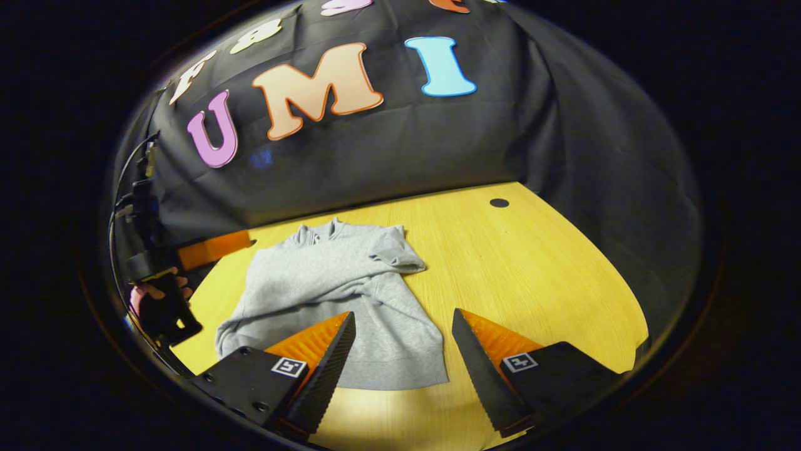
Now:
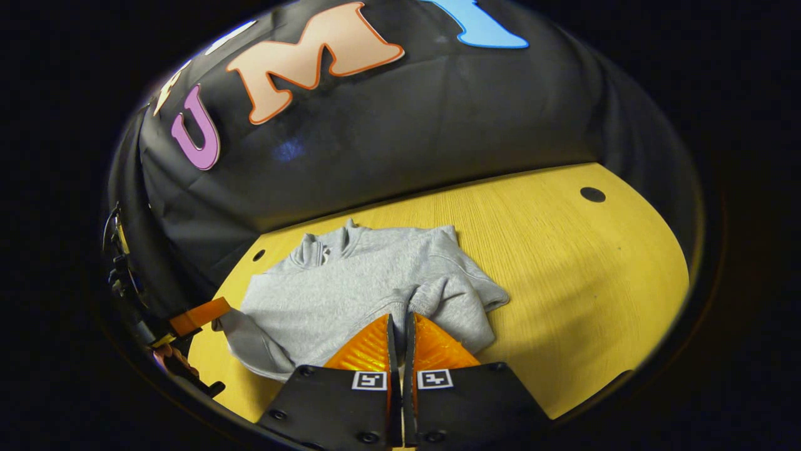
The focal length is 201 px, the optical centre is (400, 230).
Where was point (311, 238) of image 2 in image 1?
[306, 228]
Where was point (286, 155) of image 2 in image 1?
[288, 165]
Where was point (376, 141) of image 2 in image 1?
[355, 164]
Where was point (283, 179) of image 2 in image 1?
[282, 183]
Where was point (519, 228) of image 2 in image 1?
[439, 222]
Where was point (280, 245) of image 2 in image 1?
[272, 235]
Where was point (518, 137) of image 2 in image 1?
[452, 165]
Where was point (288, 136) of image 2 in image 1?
[293, 151]
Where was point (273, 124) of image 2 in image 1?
[284, 141]
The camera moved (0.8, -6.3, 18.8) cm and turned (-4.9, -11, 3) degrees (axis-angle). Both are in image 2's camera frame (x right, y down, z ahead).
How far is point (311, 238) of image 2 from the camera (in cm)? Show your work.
Match in image 1: (306, 228)
Lens distortion: too large to triangulate
Depth ≈ 39.5 cm
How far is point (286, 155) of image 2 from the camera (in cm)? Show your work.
Match in image 1: (288, 165)
Lens distortion: too large to triangulate
Depth ≈ 39.3 cm
